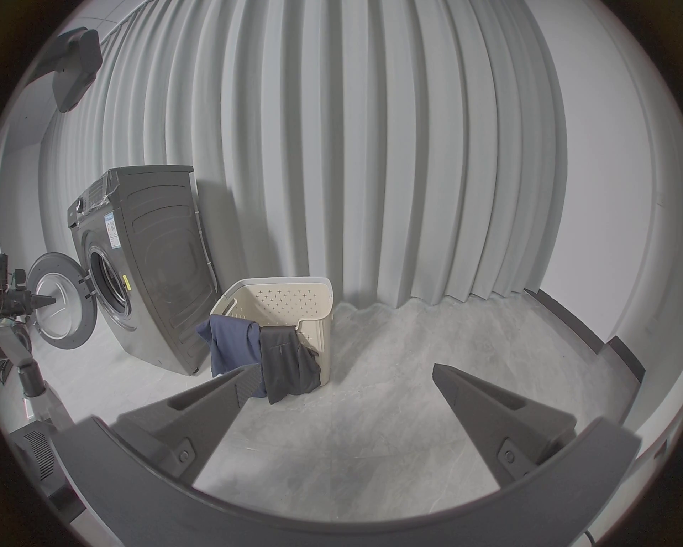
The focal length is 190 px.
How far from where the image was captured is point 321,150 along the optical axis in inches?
27.30

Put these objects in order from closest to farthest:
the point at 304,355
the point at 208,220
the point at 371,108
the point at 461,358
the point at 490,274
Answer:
the point at 304,355, the point at 371,108, the point at 461,358, the point at 208,220, the point at 490,274

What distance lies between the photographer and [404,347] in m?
0.806

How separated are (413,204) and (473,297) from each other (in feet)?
2.818

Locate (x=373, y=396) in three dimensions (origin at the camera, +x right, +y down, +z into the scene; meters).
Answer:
(0.117, 0.448, 0.594)

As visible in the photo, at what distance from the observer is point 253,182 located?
79.2cm

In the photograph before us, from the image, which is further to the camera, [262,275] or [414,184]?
[262,275]

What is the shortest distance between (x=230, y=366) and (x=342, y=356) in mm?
460

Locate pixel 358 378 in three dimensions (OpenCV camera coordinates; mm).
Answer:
(67, 415, 668)

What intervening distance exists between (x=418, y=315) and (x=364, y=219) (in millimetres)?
626

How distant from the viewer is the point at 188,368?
1.921ft

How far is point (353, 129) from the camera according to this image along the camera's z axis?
2.269 ft

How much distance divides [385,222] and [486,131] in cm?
72.7

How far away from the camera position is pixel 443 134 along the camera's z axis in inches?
26.78

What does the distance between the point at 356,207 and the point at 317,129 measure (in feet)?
1.296

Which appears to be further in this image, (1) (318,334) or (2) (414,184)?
(2) (414,184)

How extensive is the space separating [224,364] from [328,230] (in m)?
0.681

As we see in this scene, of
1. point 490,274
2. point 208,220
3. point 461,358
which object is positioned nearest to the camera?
point 461,358

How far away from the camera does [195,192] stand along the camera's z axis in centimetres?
72.7

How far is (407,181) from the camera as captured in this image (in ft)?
2.517

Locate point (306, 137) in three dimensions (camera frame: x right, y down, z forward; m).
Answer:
(-0.159, -0.612, 0.711)

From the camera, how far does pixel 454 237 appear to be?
0.873 m

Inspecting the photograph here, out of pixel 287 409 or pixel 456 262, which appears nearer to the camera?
pixel 287 409
